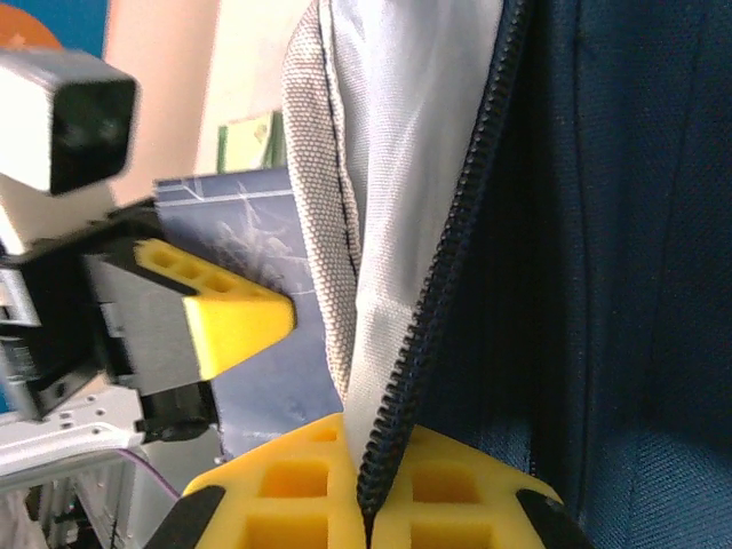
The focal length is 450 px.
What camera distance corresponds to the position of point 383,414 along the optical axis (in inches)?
2.47

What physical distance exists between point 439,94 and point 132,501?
3.337 ft

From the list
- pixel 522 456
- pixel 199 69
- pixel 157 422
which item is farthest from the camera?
pixel 199 69

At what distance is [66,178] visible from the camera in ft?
0.506

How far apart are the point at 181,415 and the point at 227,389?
1.122ft

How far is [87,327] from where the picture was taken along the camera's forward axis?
17.5 cm

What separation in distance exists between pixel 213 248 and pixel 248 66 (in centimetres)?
53.9

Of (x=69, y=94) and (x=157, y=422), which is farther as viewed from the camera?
(x=157, y=422)

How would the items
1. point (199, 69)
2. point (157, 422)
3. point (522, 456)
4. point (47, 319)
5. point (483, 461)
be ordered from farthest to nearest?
point (199, 69)
point (157, 422)
point (47, 319)
point (522, 456)
point (483, 461)

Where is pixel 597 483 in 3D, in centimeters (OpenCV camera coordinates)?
(5.1, 4.5, 9.7)

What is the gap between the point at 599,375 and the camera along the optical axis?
0.095 m

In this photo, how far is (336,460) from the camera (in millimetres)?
71

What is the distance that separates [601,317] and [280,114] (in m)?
0.526

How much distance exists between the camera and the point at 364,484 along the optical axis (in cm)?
6.2

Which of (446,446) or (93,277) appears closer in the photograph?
(446,446)

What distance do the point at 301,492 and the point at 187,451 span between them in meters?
0.727

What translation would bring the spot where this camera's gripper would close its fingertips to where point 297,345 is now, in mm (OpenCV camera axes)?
(-28, -5, 85)

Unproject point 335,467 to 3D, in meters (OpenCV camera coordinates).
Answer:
(-0.004, 0.030, 0.069)

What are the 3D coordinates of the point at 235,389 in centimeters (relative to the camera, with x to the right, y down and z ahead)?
(-5.5, 4.9, 19.2)

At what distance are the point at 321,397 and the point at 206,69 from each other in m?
0.744

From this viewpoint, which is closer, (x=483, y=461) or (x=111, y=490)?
(x=483, y=461)

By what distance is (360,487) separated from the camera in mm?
62

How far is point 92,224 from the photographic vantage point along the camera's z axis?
0.183m

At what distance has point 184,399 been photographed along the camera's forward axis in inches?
19.33

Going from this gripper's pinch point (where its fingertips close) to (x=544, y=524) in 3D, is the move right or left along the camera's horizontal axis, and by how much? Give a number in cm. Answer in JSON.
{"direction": "right", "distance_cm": 2.1}

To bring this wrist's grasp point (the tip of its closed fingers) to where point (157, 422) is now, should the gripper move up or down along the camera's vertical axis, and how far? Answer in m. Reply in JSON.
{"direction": "down", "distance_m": 0.124}

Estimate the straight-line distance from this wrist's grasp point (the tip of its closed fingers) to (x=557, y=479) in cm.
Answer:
4.4
